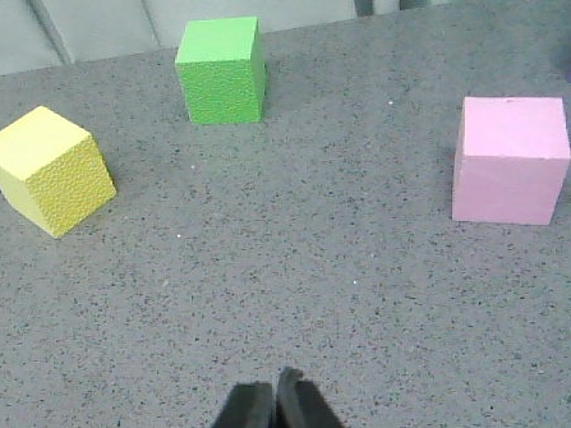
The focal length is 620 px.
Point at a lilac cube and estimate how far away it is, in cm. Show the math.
Pixel: (511, 162)
Endpoints: (509, 221), (515, 98)
Size in the image = sqrt((515 - 509)**2 + (221 - 98)**2) = 123 px
Real size ~ 8.1 cm
Depth = focal length * real size / size in the image = 620 * 8.1 / 123 = 40.8 cm
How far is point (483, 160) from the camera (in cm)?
39.1
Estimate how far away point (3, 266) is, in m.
0.46
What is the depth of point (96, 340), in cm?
40.8
